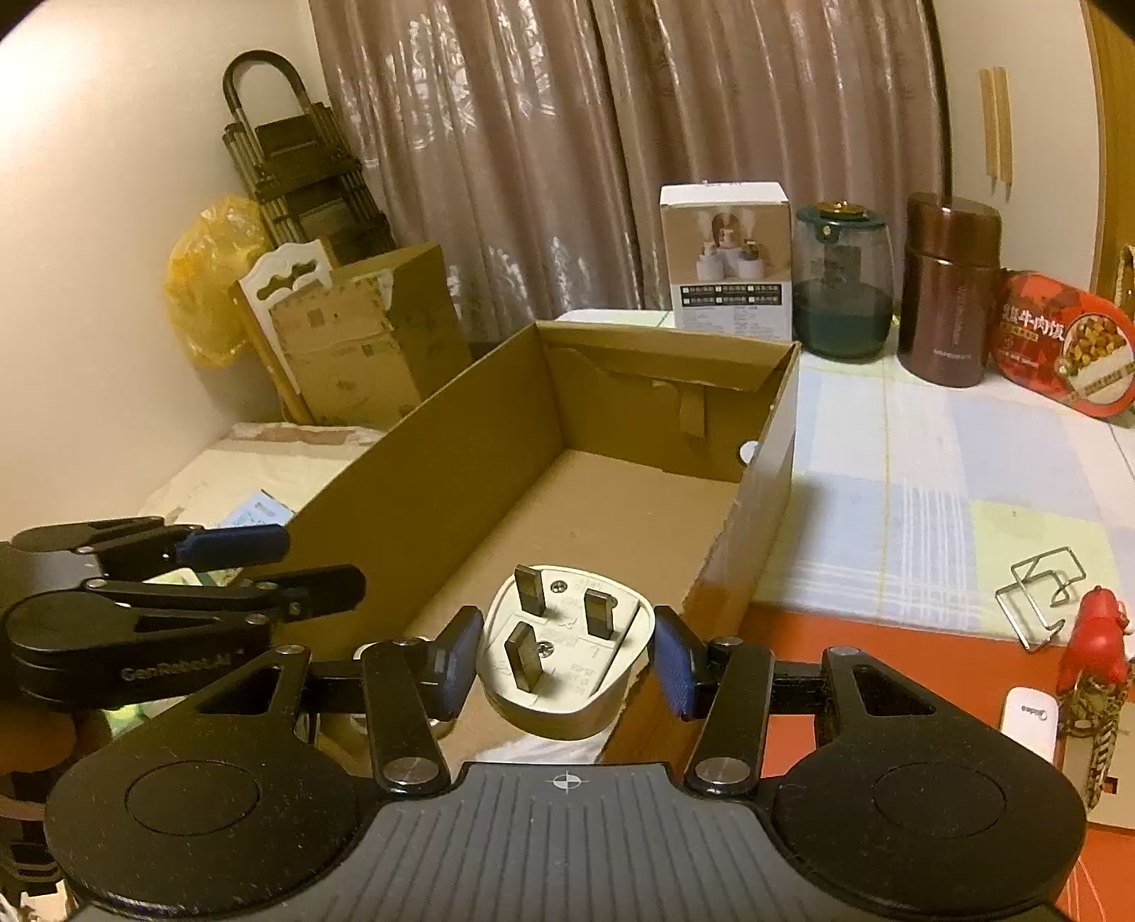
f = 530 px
Please check if the smooth white plug adapter at pixel x=557, y=654's width goes beyond 2 cm. (yes/no)
yes

